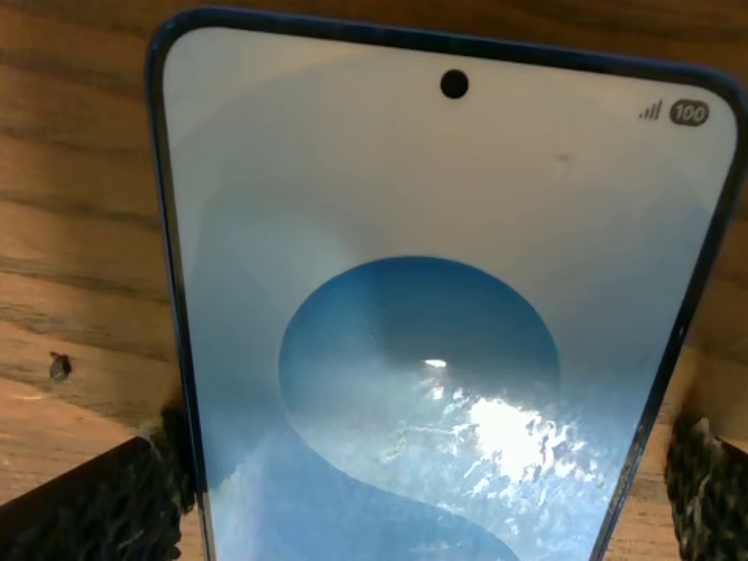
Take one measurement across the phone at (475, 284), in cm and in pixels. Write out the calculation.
Physical span: about 7.8 cm
Edges: (172, 284), (703, 284)
Span in the image = 703 - 172 = 531 px
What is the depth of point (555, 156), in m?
0.065
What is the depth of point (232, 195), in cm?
6.9
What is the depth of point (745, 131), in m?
0.066
